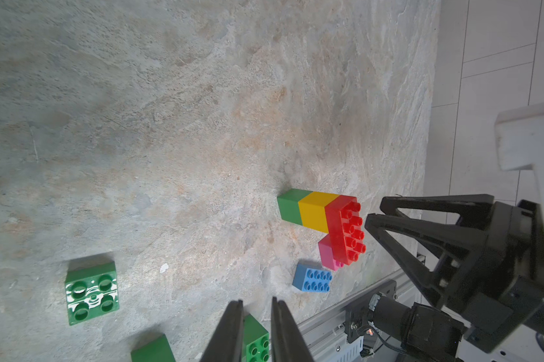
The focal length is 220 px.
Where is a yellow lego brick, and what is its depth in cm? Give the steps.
Location: (311, 205)
Edge pixels: (310, 227), (320, 192)
Span in pixels = sqrt((320 - 310)^2 + (227 - 192)^2) = 36 px
Physical span ≈ 4.1 cm
Depth = focal length * physical span / span in pixels = 220 * 4.1 / 36 = 25.1 cm
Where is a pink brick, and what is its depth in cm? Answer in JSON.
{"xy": [322, 244], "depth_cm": 26.8}
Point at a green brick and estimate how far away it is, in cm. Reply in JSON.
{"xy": [92, 295], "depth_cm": 16.8}
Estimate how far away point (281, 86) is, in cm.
27.9
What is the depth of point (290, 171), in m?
0.301
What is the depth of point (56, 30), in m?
0.154
